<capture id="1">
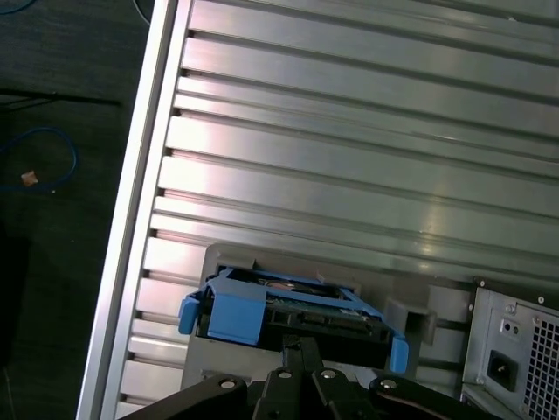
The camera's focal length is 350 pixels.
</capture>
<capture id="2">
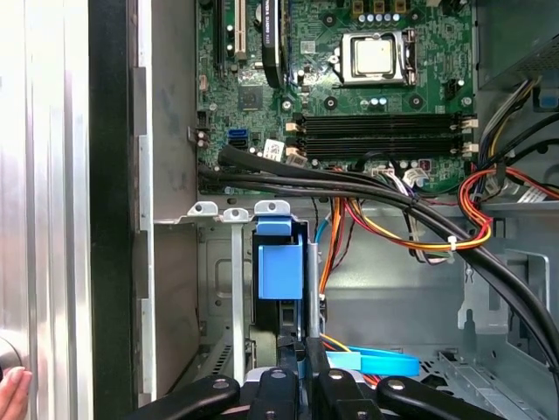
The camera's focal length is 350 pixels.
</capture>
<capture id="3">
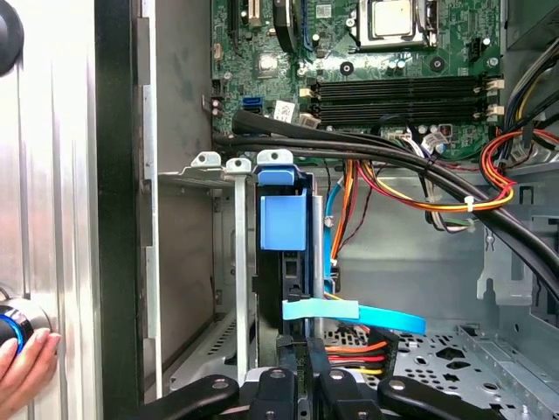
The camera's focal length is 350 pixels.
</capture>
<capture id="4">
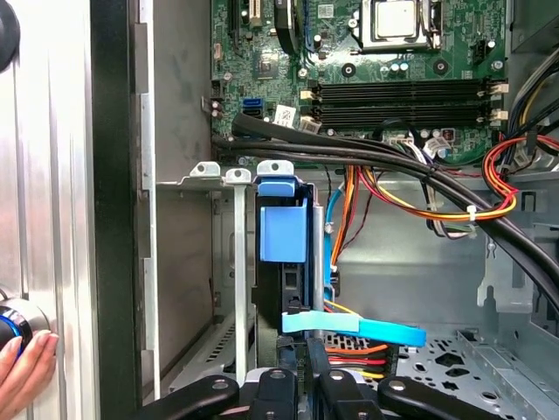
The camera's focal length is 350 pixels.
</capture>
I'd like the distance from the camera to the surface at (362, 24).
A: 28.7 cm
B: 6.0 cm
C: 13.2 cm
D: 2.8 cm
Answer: A
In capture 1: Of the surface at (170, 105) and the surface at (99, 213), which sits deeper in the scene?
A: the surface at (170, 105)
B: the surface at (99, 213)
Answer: B
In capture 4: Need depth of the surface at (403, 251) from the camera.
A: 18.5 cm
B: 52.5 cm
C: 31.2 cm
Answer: C
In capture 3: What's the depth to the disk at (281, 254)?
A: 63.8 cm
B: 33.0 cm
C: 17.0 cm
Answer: C
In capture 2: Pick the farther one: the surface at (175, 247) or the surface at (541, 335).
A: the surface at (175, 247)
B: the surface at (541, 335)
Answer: A
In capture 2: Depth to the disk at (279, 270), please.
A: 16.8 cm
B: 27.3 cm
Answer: A
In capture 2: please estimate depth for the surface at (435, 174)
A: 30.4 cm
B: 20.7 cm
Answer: A
